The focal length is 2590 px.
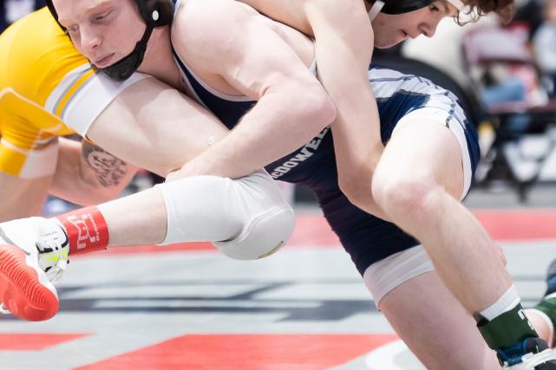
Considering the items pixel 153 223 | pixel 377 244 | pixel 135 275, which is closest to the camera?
pixel 153 223

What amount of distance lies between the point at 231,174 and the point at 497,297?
0.57m

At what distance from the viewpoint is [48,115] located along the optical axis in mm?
5829

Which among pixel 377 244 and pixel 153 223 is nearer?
pixel 153 223

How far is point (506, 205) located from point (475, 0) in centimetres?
1048

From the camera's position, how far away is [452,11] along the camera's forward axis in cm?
582

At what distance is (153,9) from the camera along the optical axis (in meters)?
5.33

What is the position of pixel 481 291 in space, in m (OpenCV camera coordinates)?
(0.40, 0.21, 5.06)

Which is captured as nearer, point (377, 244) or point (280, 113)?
point (280, 113)

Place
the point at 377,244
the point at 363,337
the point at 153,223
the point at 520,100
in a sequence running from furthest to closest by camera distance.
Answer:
the point at 520,100
the point at 363,337
the point at 377,244
the point at 153,223

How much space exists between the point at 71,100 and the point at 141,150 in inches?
9.3

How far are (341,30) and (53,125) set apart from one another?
2.88 ft

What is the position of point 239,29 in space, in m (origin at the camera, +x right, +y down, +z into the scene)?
(-0.08, -0.32, 5.24)

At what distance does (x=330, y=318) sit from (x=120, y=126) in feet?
9.16

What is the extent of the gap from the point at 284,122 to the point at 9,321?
382 centimetres

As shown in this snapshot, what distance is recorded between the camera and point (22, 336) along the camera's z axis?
26.0 ft

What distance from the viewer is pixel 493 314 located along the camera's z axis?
506 centimetres

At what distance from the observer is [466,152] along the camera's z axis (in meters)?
5.45

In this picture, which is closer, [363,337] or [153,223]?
[153,223]

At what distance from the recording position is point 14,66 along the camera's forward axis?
577 centimetres

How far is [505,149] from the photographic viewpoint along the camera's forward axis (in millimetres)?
18569

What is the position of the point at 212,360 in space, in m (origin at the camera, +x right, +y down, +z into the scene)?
(-0.17, 0.46, 6.84)

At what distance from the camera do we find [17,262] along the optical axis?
4529mm
